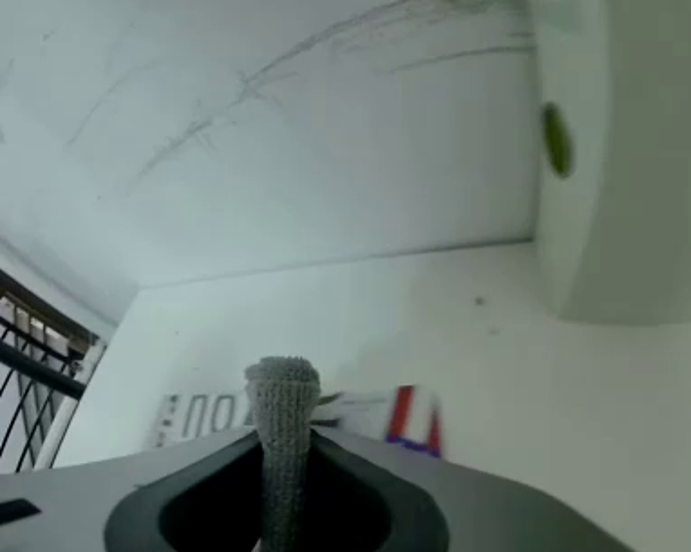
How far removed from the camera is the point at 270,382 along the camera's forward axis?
0.086 metres

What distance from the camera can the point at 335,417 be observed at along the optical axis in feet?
0.370

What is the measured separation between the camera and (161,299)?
30.6cm

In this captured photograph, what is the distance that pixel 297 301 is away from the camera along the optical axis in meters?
0.216

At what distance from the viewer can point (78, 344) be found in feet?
6.046

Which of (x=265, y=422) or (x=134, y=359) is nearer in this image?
(x=265, y=422)

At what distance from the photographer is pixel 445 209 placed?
0.164m

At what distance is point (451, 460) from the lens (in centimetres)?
11.6

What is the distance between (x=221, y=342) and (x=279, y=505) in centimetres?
17.1

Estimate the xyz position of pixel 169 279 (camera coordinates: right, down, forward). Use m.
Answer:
(-0.225, 0.002, 0.304)

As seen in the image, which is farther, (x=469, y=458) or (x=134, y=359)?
(x=134, y=359)

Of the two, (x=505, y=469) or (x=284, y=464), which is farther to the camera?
(x=505, y=469)

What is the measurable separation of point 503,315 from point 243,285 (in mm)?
218

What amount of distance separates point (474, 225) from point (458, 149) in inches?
2.11

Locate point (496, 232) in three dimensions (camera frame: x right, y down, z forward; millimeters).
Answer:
(97, -28, 171)

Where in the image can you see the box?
(628, 111)

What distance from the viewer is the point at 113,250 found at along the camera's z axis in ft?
0.902

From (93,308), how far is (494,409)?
0.866 meters

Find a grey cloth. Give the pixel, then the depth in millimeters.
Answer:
[281,464], 78 millimeters
